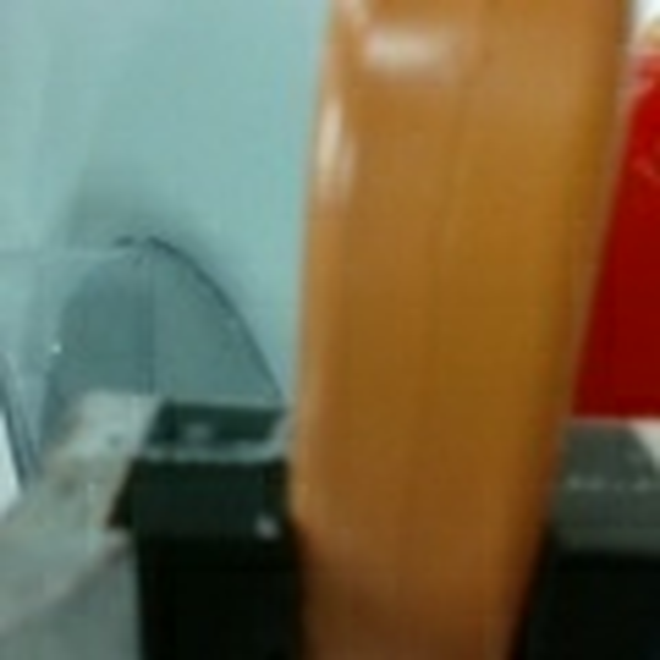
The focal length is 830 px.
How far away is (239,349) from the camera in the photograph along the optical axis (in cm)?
25.6

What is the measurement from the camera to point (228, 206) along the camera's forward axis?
10.26 inches

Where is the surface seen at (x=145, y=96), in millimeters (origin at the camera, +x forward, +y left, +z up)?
(301, 76, 93)

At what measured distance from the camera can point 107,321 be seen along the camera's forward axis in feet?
0.949

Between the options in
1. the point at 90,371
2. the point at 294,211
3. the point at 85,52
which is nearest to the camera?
the point at 294,211

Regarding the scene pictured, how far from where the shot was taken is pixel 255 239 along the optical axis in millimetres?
250

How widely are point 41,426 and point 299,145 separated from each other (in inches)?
4.34

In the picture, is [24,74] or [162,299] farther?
[24,74]

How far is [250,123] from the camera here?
0.248 metres

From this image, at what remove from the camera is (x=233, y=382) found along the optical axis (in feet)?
0.843

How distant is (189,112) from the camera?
0.905 feet

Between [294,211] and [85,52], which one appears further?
[85,52]

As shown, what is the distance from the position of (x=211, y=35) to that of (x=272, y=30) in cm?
3.4

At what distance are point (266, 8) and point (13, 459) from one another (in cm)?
14.2

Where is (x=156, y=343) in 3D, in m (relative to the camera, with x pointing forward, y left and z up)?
(0.298, 0.072, 0.004)

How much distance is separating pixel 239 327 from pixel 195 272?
1.27 inches

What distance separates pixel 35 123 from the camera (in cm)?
39.0

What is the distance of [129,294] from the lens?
11.60 inches

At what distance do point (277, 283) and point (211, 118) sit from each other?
63mm

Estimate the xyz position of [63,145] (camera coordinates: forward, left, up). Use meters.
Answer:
(0.366, 0.127, 0.091)

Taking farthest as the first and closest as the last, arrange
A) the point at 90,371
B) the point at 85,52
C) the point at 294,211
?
the point at 85,52 → the point at 90,371 → the point at 294,211

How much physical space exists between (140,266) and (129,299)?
1.2 centimetres

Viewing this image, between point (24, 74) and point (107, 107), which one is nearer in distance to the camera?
point (107, 107)
